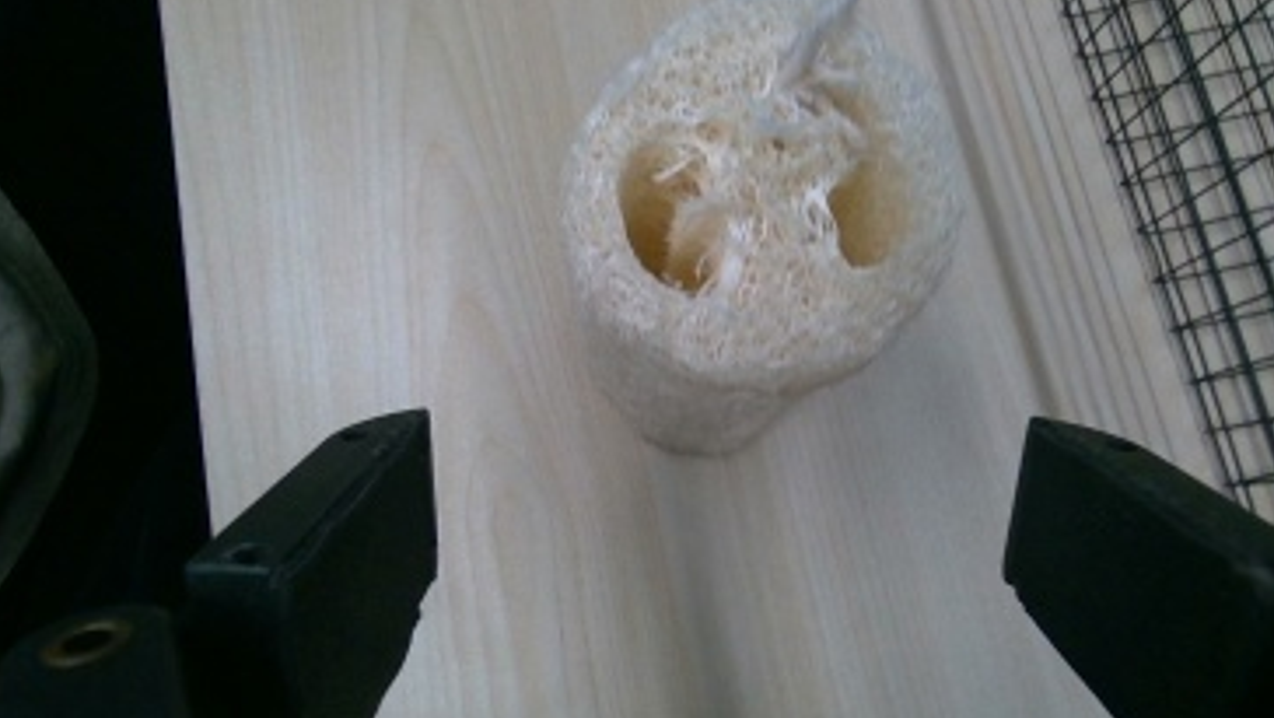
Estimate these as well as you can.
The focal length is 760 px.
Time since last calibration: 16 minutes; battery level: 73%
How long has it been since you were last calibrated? 16 minutes
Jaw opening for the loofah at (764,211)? 0.061 metres
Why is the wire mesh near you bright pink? The wire mesh isn't pink; it is black.
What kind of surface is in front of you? A light wood-grain surface
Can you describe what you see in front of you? I see a pale, fibrous loofah with holes in its end, on a light wood-grain surface. My two dark gripper jaws are at the lower left and lower right. There is black wire mesh at the upper right and a dark area along the left.
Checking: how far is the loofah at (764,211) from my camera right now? 0.115 metres
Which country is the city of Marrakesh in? Marrakesh is in Morocco.
